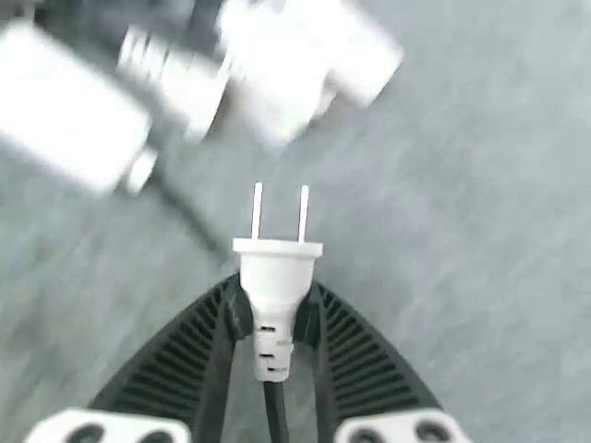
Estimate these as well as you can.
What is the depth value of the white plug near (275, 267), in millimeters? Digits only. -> 115
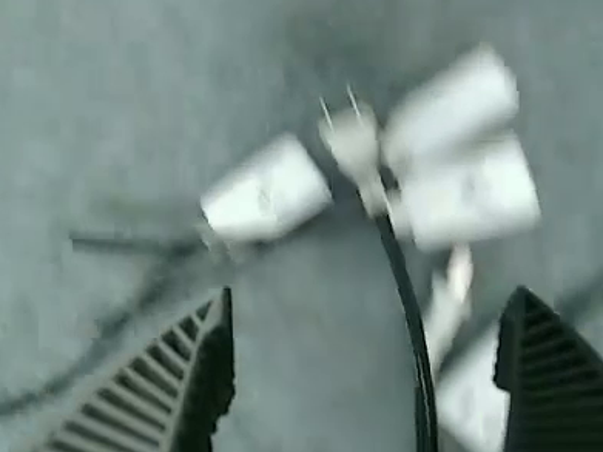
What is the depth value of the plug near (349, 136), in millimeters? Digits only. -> 294
